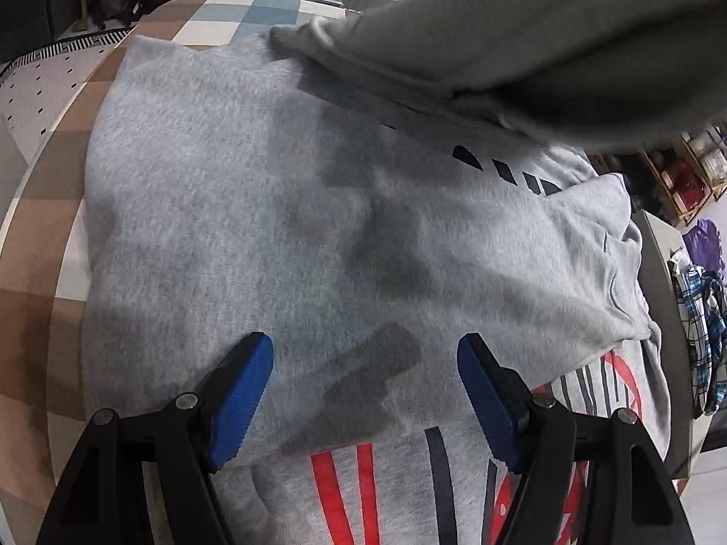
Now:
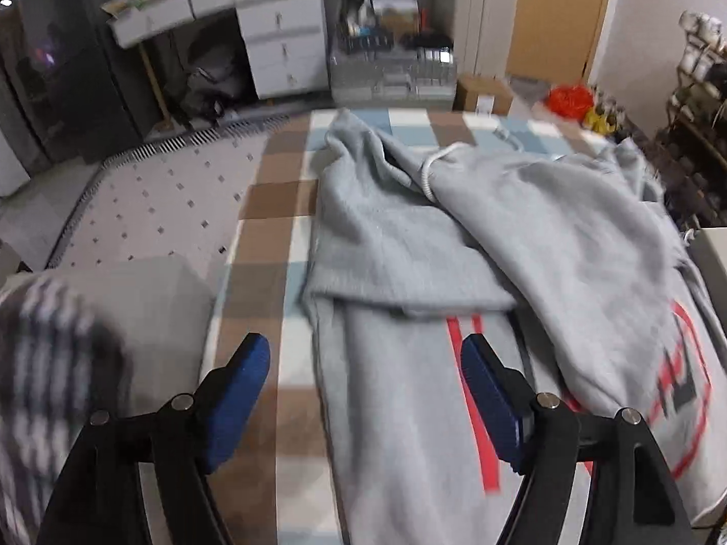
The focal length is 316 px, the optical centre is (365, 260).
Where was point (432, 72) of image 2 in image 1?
[368, 2]
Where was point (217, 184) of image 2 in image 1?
hidden
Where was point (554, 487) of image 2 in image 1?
on the gripper
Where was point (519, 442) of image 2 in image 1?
on the gripper
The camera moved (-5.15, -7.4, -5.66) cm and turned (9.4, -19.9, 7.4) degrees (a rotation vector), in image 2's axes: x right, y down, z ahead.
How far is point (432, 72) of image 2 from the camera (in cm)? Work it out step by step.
Same point in image 1: (368, 2)
Lens distortion: too large to triangulate
Depth by eye ≈ 88.4 cm
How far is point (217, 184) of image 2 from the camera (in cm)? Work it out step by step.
Same point in image 1: hidden, so can't triangulate
Depth by eye ≈ 97.3 cm
